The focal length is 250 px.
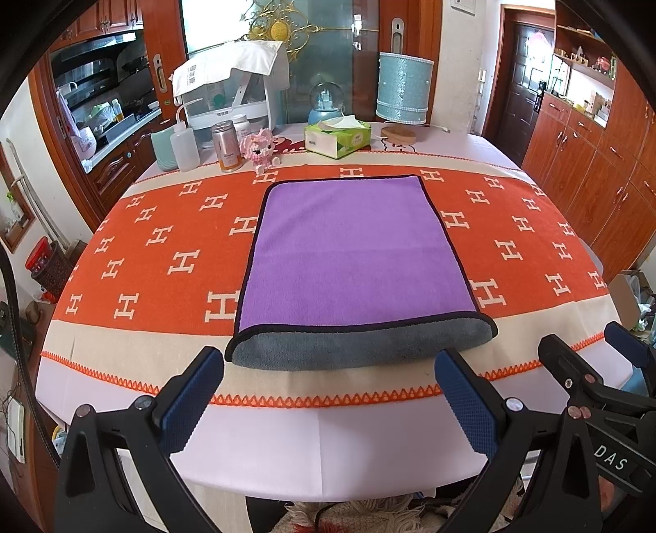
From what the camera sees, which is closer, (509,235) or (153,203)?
(509,235)

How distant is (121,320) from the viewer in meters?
0.278

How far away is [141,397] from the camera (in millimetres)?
65

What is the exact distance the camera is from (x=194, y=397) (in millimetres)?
80

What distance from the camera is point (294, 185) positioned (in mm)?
433

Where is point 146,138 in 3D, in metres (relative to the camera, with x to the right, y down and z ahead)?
(-1.336, -1.036, 1.307)

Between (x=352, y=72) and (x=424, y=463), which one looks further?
(x=352, y=72)

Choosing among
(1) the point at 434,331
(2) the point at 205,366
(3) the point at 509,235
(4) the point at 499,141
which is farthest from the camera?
(4) the point at 499,141

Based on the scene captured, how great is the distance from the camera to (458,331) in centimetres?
24.1

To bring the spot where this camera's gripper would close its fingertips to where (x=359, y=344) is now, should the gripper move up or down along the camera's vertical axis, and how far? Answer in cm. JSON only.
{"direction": "down", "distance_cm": 3.0}

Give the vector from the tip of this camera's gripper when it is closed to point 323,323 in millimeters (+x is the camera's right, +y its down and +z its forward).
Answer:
(-3, 15, 143)

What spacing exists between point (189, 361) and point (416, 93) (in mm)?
684

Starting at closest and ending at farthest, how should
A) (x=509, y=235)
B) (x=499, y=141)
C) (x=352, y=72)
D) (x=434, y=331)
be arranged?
(x=434, y=331)
(x=509, y=235)
(x=352, y=72)
(x=499, y=141)

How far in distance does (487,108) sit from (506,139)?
1.478 ft

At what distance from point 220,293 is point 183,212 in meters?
0.231

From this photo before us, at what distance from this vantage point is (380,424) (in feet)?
0.688

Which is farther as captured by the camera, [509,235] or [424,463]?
[509,235]

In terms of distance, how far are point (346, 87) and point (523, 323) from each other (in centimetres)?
82.2

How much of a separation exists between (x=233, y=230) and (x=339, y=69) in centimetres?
65.9

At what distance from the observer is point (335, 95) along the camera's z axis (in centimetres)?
54.7

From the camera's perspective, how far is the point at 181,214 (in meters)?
0.418

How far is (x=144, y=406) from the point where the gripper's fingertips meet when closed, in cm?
9.3

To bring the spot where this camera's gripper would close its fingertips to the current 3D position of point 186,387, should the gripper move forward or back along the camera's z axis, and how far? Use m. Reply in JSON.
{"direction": "back", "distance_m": 0.054}

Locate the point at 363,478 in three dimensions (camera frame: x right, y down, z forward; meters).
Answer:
(0.034, 0.185, 0.177)

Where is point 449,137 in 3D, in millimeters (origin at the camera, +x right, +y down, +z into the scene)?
(392, -450, 647)

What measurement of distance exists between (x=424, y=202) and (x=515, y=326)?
0.835ft

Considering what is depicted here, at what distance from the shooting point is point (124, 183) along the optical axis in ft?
3.840
